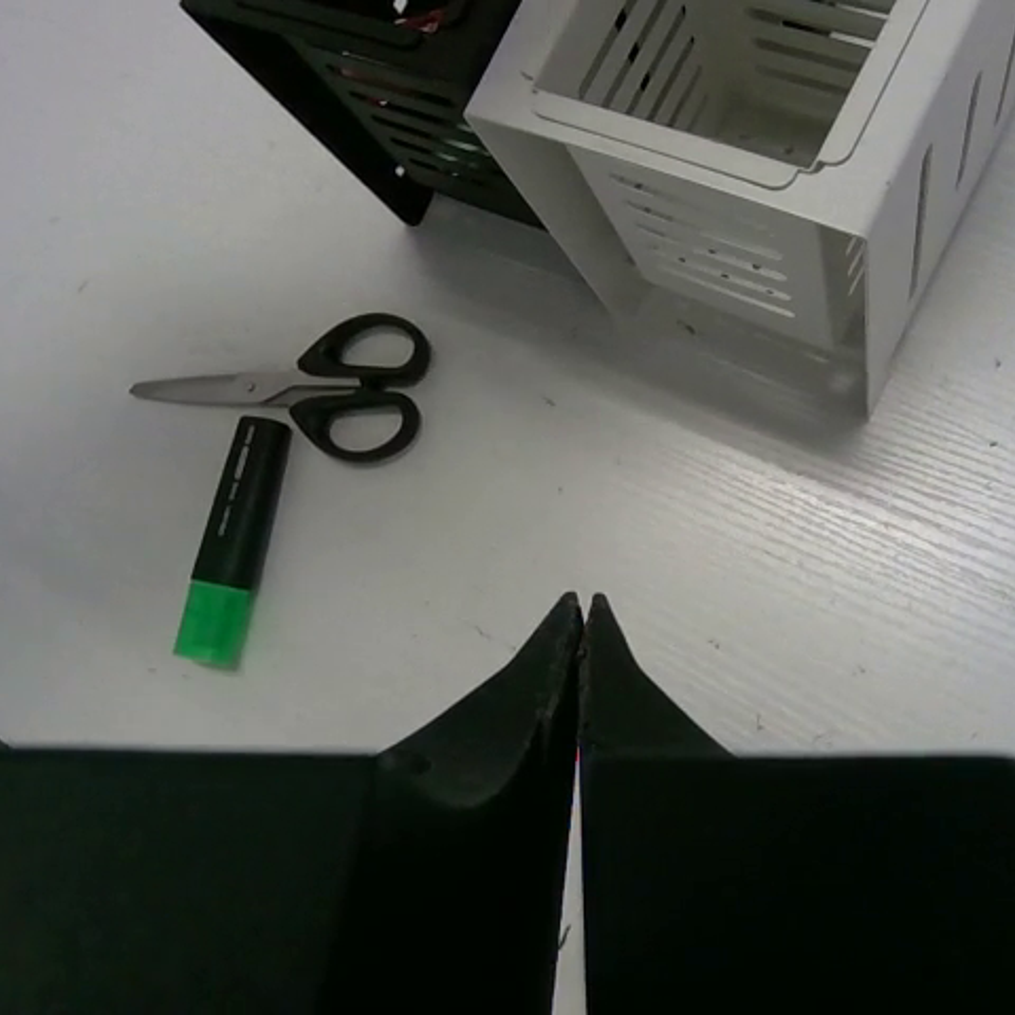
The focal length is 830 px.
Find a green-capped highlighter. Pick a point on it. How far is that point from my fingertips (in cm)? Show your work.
Where the fingertips would meet: pixel (582, 612), depth ≈ 14.9 cm
Green-capped highlighter: pixel (225, 580), depth ≈ 34.0 cm
Ahead = object depth - fingertip depth = 34.0 - 14.9 = 19.1 cm
Right of the fingertips ≈ -15.6 cm
Down from the fingertips ≈ 0.8 cm
Total distance = √(ahead² + right² + down²) = √(19.1² + (-15.6)² + 0.8²) = 24.7 cm
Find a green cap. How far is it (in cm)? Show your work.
Pixel: (216, 622)
Edge pixels: (205, 662), (224, 586)
Size in the image = √((224 - 205)² + (662 - 586)²) = 78 px
Actual size ≈ 3.2 cm
Distance from the camera = focal length · actual size / size in the image = 830 · 3.2 / 78 = 34.1 cm
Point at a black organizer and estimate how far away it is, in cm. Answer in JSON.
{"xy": [375, 121], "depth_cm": 28.9}
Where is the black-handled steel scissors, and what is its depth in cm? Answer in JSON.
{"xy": [328, 390], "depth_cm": 35.5}
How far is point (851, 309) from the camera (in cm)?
25.3
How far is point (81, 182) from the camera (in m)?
0.426
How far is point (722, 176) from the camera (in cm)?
18.2
